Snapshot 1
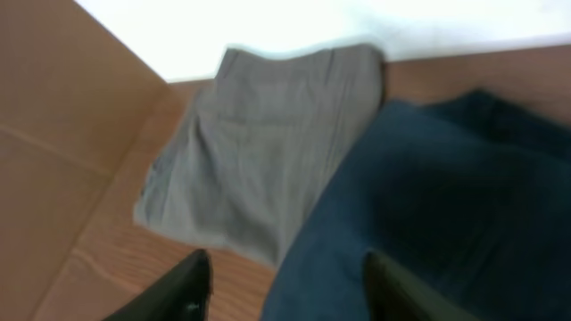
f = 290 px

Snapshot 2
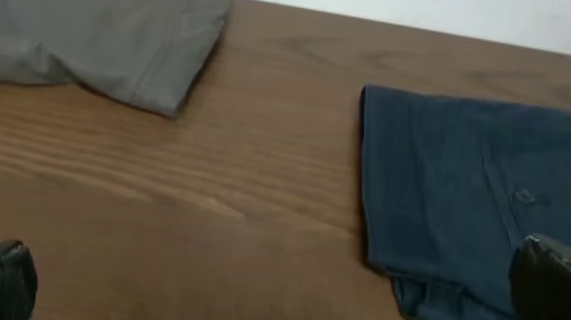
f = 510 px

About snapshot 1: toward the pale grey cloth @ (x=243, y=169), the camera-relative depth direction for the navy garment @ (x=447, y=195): farther
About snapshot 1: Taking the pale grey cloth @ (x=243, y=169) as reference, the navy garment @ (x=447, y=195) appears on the right side in the photo.
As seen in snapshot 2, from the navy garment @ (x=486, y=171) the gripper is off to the left.
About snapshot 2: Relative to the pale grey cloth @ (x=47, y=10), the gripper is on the right.
